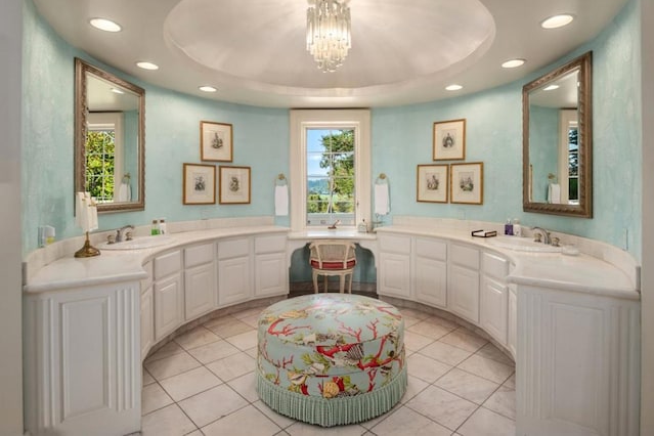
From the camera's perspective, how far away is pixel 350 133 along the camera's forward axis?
16.1 feet

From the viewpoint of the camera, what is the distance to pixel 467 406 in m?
2.32

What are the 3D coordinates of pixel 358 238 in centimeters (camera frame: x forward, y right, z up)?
(442, 38, -25)

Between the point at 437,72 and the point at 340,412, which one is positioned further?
the point at 437,72

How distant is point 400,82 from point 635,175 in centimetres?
256

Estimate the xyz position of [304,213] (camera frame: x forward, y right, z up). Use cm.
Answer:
(487, -30, 6)

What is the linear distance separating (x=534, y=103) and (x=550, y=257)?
1.51m

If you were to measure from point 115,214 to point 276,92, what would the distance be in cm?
207

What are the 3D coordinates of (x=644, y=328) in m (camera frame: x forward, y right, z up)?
(1.64, 1.40, -0.49)

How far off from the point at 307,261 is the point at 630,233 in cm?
353

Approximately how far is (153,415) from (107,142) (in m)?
2.13

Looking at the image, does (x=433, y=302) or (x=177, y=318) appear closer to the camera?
(x=177, y=318)

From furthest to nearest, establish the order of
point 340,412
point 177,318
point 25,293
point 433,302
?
1. point 433,302
2. point 177,318
3. point 340,412
4. point 25,293

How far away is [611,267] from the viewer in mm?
2211

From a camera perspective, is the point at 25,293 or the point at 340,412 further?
the point at 340,412

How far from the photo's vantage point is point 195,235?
3.77m

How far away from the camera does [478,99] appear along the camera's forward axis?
13.2 ft

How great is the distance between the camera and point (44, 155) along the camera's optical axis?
2307mm

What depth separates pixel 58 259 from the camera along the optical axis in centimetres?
245

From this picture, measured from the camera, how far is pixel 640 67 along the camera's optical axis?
1704 mm

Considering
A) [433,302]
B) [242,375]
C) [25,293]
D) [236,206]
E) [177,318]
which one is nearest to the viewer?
[25,293]

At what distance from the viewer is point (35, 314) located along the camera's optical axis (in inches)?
71.0

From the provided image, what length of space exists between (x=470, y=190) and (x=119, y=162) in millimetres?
3510
